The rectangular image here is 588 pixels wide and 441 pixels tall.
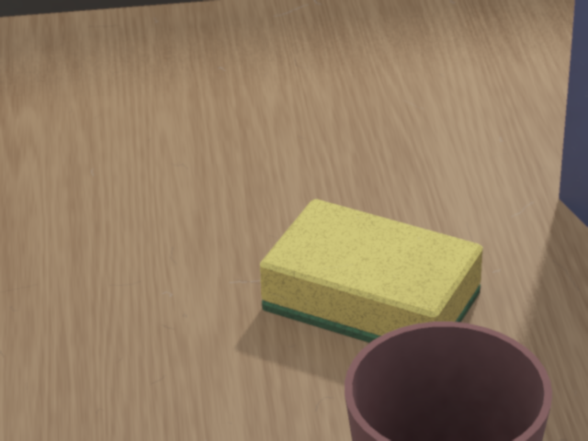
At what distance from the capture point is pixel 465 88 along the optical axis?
1.056m

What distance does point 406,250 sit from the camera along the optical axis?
88.4 centimetres

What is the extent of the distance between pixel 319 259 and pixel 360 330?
0.131 ft

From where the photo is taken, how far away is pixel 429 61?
108.1 centimetres

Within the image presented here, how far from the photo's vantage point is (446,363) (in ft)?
2.400

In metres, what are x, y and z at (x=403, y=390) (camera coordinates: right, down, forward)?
(0.045, 0.069, 0.734)

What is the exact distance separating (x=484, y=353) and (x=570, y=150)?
244mm

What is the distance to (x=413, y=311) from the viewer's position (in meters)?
0.849

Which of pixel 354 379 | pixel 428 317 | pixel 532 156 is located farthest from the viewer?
pixel 532 156

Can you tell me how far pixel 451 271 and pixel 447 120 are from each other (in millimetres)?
180

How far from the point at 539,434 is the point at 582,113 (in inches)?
10.98

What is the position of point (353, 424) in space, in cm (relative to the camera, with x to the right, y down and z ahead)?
(2.2, 7.7, 68.6)

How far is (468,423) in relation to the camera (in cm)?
74.4

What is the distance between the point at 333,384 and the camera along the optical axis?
0.852m

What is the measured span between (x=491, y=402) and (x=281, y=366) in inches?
6.15

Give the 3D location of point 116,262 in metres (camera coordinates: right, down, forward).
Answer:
(-0.092, 0.022, 0.931)

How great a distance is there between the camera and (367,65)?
107.9 centimetres

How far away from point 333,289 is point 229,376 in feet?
0.212

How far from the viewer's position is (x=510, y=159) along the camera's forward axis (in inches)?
39.27

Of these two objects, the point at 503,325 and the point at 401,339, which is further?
the point at 503,325

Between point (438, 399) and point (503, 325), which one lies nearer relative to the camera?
point (438, 399)

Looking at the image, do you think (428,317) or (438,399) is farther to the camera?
(428,317)

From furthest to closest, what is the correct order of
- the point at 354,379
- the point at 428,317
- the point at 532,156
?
the point at 532,156 > the point at 428,317 > the point at 354,379
